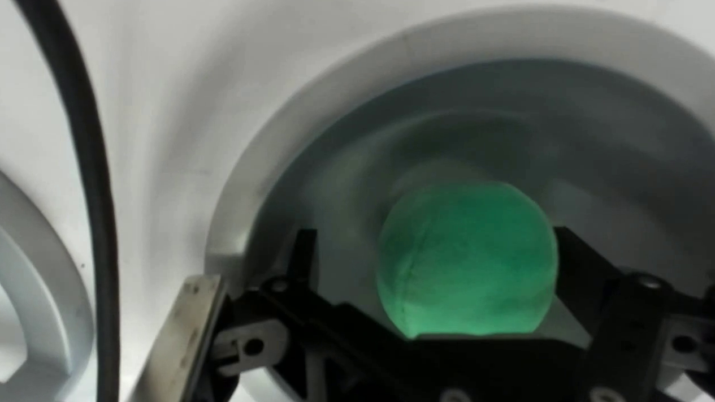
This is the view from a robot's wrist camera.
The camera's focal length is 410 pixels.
When pixel (x=74, y=292) and pixel (x=619, y=334) are compared by camera distance, the farther is pixel (x=74, y=292).
The image puts the round grey sink at (x=358, y=82) at a depth of 105 mm.
The z-distance from the camera to pixel (x=314, y=124) is 110 mm.
The camera is separated from pixel (x=514, y=297) by 127 mm.
Pixel (x=147, y=234) lies at roughly 120 mm from the camera.
The distance from the camera to pixel (x=625, y=24) is 98 mm.
The z-distance from the camera to pixel (x=168, y=67) is 100 mm.
